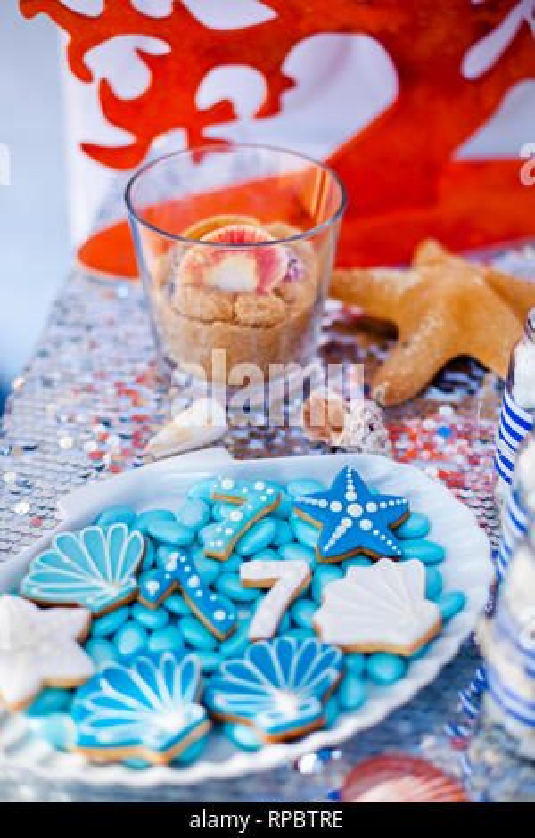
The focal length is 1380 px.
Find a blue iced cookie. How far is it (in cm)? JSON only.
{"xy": [277, 687], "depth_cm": 65.2}
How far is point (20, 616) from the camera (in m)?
0.673
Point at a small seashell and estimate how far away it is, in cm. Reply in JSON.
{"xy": [346, 423], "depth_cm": 82.7}
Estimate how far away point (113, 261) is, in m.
1.031
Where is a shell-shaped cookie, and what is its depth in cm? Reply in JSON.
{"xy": [141, 708], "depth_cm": 64.3}
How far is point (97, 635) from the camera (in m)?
0.685
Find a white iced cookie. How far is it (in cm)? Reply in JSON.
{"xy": [378, 608], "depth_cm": 68.3}
